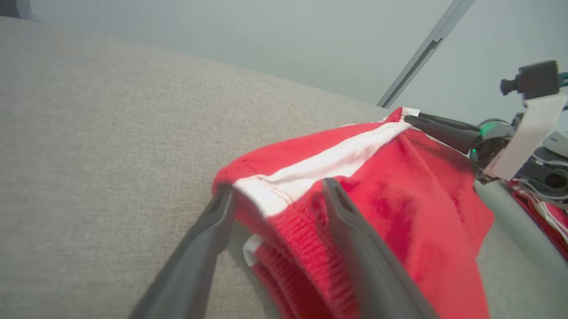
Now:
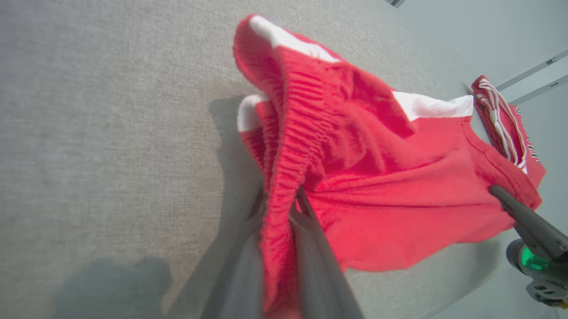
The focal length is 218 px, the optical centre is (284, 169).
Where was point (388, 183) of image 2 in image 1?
out of view
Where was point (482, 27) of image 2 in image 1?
[476, 103]
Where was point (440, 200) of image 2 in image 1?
out of view
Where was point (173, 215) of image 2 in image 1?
out of view
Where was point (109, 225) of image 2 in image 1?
out of view
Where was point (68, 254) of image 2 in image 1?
out of view
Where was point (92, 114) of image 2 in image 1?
out of view
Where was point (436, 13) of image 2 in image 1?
[430, 101]
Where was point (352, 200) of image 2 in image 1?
out of view
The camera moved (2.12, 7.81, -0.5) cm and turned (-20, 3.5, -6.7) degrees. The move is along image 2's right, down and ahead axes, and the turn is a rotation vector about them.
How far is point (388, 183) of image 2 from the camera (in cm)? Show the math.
Match in image 1: out of view, so can't triangulate
Depth ~ 15.8 cm
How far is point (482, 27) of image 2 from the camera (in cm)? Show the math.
Match in image 1: (476, 103)
Lens distortion: too large to triangulate
Depth ~ 78.3 cm
